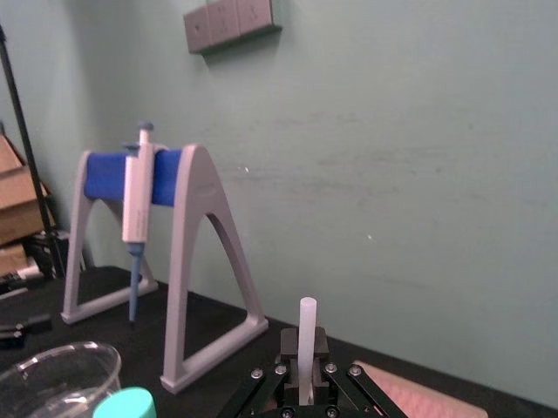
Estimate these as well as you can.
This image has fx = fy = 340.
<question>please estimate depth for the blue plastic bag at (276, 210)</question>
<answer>can't see any blue plastic bag</answer>
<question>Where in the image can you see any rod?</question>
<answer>(307, 331)</answer>
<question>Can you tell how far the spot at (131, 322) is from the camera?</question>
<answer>42.6 centimeters</answer>
